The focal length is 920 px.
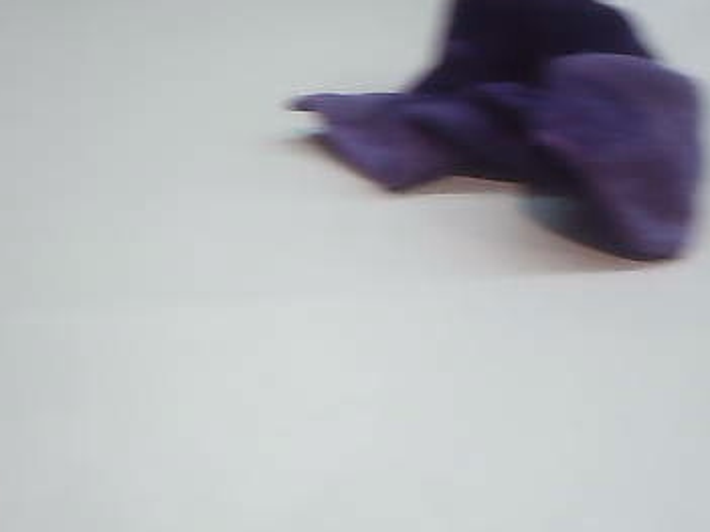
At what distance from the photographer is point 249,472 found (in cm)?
27.1

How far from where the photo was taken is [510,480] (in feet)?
0.89

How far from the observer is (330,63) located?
0.52 metres

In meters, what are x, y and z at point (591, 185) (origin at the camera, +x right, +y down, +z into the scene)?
(0.092, -0.031, 0.362)

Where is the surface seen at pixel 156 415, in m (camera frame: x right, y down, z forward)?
(-0.063, 0.047, 0.288)

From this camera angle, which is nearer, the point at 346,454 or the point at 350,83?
the point at 346,454

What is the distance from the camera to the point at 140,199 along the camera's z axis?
39.3cm

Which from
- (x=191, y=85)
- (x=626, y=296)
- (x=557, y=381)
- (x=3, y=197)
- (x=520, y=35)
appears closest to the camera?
(x=557, y=381)

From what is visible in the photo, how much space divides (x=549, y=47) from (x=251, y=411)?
242mm

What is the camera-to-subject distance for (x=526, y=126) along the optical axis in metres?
0.40

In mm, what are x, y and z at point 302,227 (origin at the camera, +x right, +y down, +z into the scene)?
(-22, -16, 380)

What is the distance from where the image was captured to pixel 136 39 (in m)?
0.54

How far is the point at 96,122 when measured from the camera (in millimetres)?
451

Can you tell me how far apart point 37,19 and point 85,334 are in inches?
12.19

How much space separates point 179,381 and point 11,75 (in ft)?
0.87

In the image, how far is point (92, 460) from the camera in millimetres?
272

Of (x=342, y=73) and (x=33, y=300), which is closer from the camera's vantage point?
(x=33, y=300)

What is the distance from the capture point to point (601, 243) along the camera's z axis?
0.38 meters

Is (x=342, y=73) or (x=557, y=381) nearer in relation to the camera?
(x=557, y=381)

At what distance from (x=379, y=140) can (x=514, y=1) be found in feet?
0.30

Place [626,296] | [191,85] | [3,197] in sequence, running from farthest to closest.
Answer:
[191,85]
[3,197]
[626,296]

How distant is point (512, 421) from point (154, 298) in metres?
0.14

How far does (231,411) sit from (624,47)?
265mm
